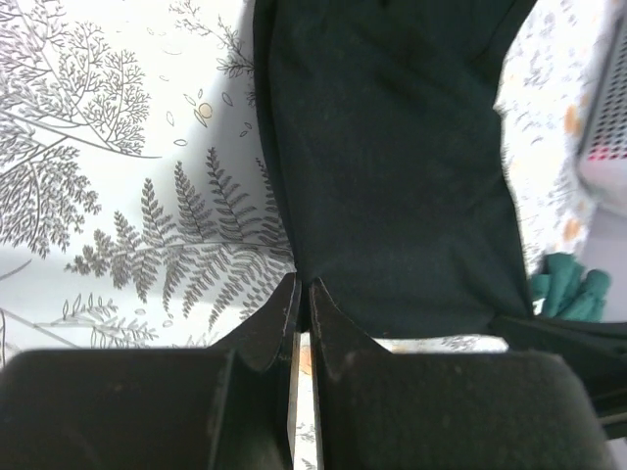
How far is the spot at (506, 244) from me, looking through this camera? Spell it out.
Two hundred ninety-nine millimetres.
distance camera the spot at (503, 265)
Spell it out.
Two hundred ninety-three millimetres.
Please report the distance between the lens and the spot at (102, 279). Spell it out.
One hundred seventy-nine millimetres.
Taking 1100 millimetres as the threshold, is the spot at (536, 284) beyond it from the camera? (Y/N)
N.
